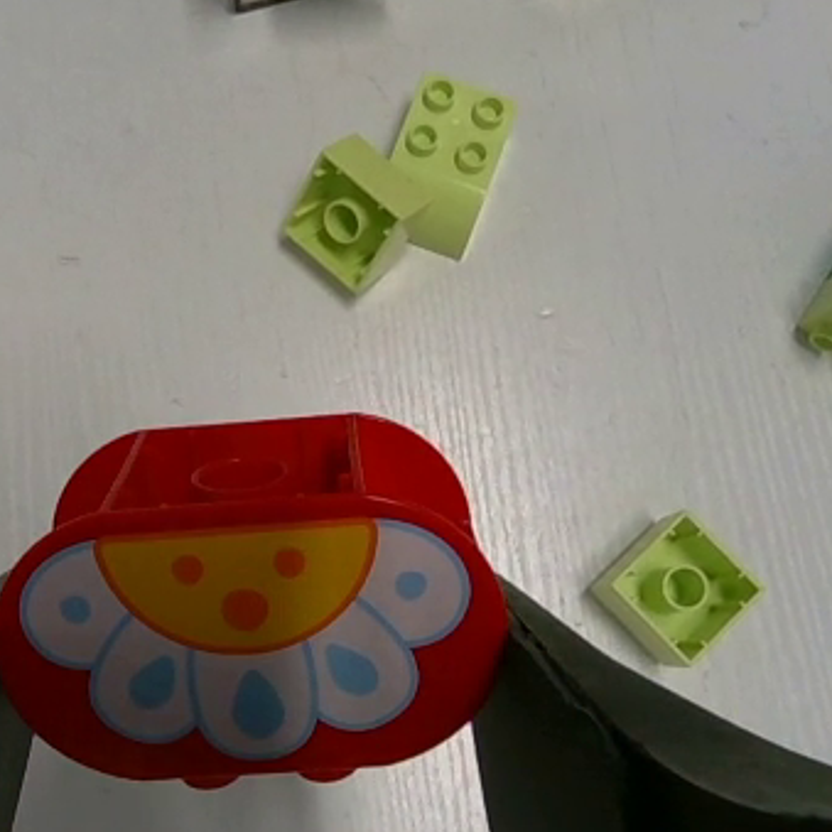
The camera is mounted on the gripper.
If one sentence says the red lego @ (266,595) is not left of centre and another says the red lego @ (266,595) is not right of centre, which sentence is correct, the first or the second?
the second
If I stand where the camera is, which way do I move my hand to go from the green brick @ (452,141) to the small lime brick @ (676,590), right or left?
right
If the camera may only move in a straight line, which of the green brick @ (452,141) or the red lego @ (266,595) is the longer trip to bump?
the green brick
If you crop this photo a little at a time from the top edge, which of the red lego @ (266,595) or the green brick @ (452,141) gets cut off first?
the green brick
Leaving out the nearer of the red lego @ (266,595) and the green brick @ (452,141) to the camera, is the red lego @ (266,595) the one left?
no
In this photo, which way should my eyes move to go from the red lego @ (266,595) to the green brick @ (452,141), left or right?
right
